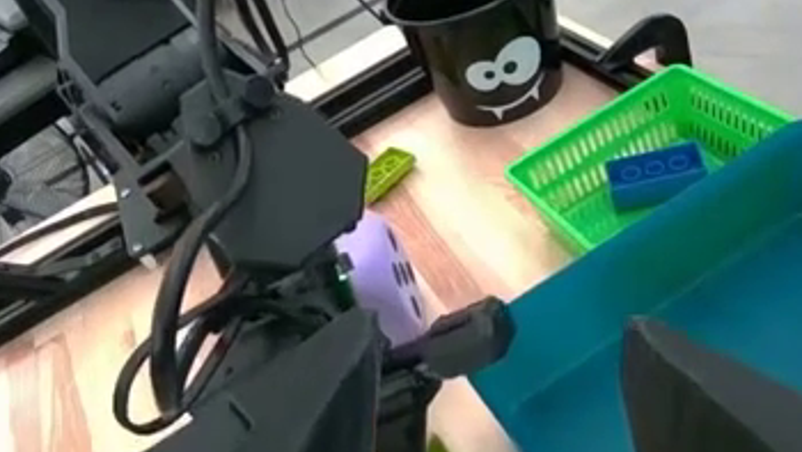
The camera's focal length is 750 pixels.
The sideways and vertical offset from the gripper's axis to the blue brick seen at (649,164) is 5.1 in right and 3.3 in down.
